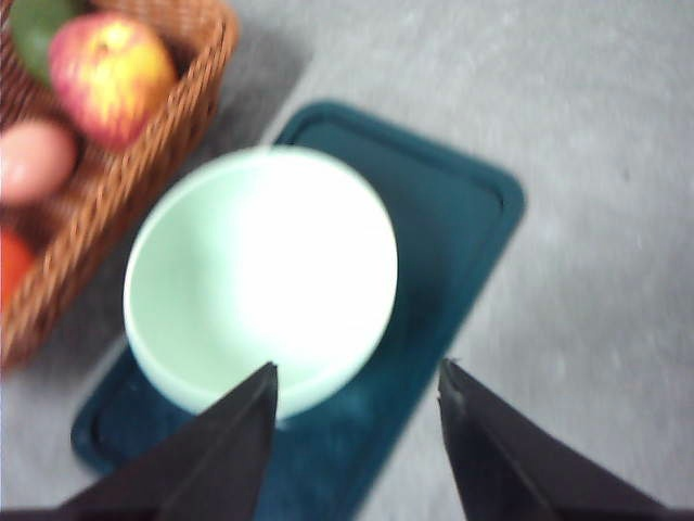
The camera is 0.277 m above the table.
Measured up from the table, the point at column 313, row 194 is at 0.047 m.
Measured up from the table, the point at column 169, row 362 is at 0.051 m.
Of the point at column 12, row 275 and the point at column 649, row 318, the point at column 12, row 275 is higher.
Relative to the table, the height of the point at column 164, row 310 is 0.045 m.
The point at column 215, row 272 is 0.025 m above the table.
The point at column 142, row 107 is 0.057 m above the table.
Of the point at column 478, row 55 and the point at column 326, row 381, the point at column 478, row 55 is lower.
